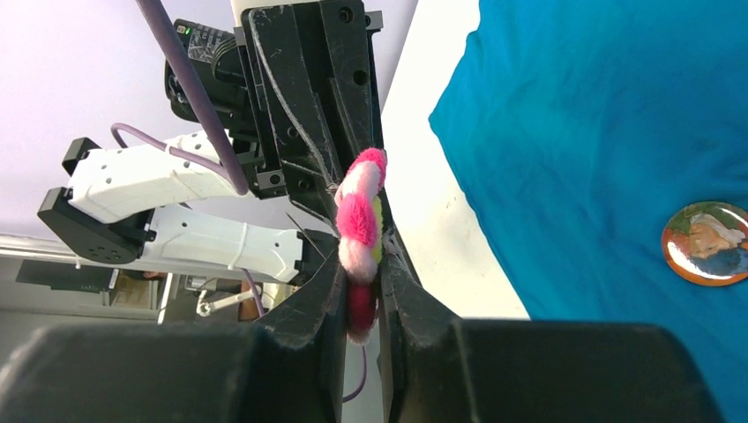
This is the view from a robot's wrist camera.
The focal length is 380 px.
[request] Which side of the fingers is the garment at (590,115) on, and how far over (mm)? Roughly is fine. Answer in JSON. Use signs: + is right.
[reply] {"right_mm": 165}
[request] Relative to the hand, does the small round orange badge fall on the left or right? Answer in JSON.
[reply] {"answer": "right"}
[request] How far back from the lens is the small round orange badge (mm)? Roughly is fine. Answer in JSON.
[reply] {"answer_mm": 195}
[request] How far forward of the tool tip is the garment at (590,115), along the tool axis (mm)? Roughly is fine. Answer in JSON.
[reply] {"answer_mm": 152}
